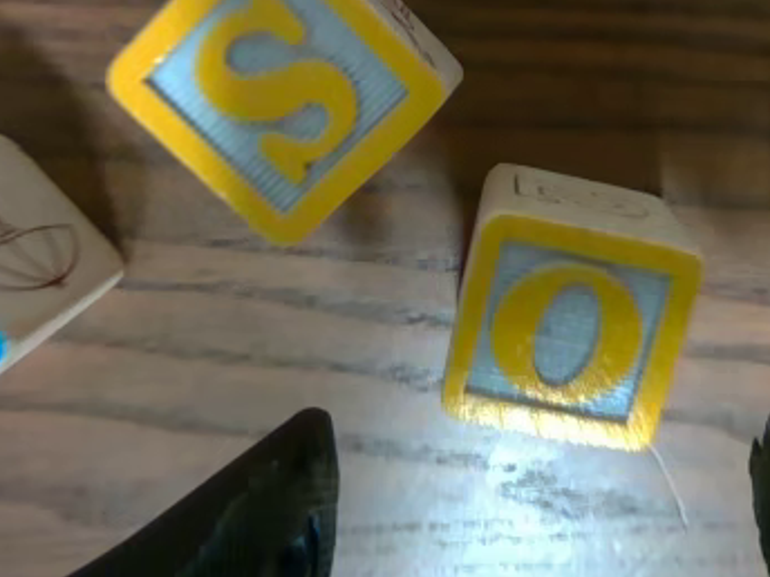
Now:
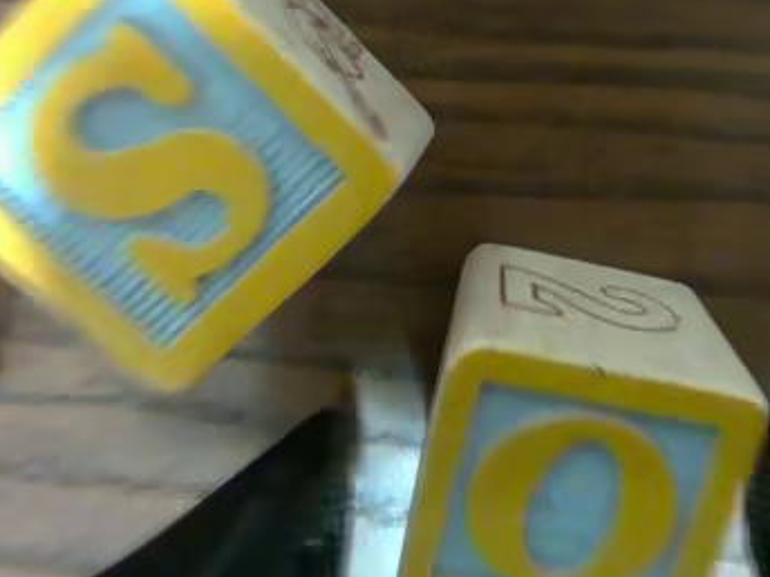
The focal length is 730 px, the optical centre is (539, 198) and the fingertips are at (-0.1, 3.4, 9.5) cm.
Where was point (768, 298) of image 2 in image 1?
[724, 210]
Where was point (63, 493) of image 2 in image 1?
[175, 362]
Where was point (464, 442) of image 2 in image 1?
[491, 284]
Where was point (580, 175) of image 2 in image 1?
[575, 113]
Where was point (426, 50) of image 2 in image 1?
[457, 15]
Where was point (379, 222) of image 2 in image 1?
[428, 135]
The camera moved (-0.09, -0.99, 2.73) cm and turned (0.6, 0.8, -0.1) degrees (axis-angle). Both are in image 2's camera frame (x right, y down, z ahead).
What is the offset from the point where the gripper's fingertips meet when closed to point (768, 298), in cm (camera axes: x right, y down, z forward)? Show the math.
Same point in image 1: (724, 210)
Lens distortion: small
Without the rotation = (724, 210) rotated by (-0.6, -0.8, 0.1) degrees = (713, 218)
Parallax in y = 218 − 298 = -80 px
Pixels from centre = 218 − 198 = 20 px
Depth = (focal length × move down − pixels from centre × move ahead) / parallax = (730 × (-0.99) − 20 × 2.73) / (-80) = (-722.7 − 54.6) / (-80) = -777.3 / (-80) = 9.7 cm
Right of the camera = (x − centre x) × depth / focal length = (768 − 539) × 9.7 / 730 = 3.0 cm
Down from the camera = (y − centre y) × depth / focal length = (298 − 198) × 9.7 / 730 = 1.3 cm
Offset = (right, down, depth) − fingertips = (3.0, 1.3, 9.7) − (-0.1, 3.4, 9.5) = (3.1, -2.1, 0.2) cm
If I closed now, would that point be between the fingertips? maybe
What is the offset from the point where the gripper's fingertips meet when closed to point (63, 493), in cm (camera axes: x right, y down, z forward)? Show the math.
Same point in image 1: (175, 362)
Lens distortion: small
Without the rotation = (175, 362) rotated by (-0.6, -0.8, 0.1) degrees = (161, 371)
Parallax in y = 371 − 493 = -122 px
Pixels from centre = 371 − 198 = 173 px
Depth = (focal length × move down − pixels from centre × move ahead) / parallax = (730 × (-0.99) − 173 × 2.73) / (-122) = (-722.7 − 472.29) / (-122) = -1194.99 / (-122) = 9.8 cm
Right of the camera = (x − centre x) × depth / focal length = (63 − 539) × 9.8 / 730 = -6.4 cm
Down from the camera = (y − centre y) × depth / focal length = (493 − 198) × 9.8 / 730 = 4.0 cm
Offset = (right, down, depth) − fingertips = (-6.4, 4.0, 9.8) − (-0.1, 3.4, 9.5) = (-6.3, 0.6, 0.3) cm
If I closed now, would that point be between the fingertips? no
